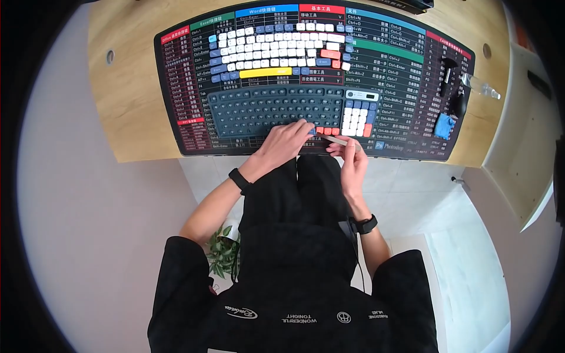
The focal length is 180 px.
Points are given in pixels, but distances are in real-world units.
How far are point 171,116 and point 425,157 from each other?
779mm

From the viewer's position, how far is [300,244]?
41.5 centimetres

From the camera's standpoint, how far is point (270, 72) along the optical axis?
13.08 inches

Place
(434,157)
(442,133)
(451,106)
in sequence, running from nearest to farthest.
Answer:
(451,106), (442,133), (434,157)

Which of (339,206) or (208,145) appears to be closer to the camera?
(208,145)

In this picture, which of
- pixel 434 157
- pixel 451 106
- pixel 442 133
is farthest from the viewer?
pixel 434 157

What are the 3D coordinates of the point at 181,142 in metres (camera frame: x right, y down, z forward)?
(-0.344, -0.120, 0.468)

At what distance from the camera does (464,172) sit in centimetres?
115.4

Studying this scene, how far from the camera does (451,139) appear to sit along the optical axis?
0.392 metres

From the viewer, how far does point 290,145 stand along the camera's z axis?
0.370 m

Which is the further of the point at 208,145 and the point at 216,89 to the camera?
the point at 208,145

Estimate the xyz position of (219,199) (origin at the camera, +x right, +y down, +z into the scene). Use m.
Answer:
(-0.157, 0.037, 0.362)

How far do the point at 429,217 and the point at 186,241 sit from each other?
2339mm

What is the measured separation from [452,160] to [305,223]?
0.552 metres

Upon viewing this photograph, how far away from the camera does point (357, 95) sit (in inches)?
13.41

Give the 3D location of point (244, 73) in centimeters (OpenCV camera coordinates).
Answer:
(-10.7, -23.8, 33.5)

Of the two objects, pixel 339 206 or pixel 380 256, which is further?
pixel 339 206

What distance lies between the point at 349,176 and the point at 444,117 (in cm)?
36.0

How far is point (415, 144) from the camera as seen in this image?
43.4 centimetres

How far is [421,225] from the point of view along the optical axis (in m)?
1.813

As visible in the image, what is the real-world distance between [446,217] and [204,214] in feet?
7.891

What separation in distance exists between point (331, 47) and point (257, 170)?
12.40 inches

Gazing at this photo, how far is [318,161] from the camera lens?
0.698m
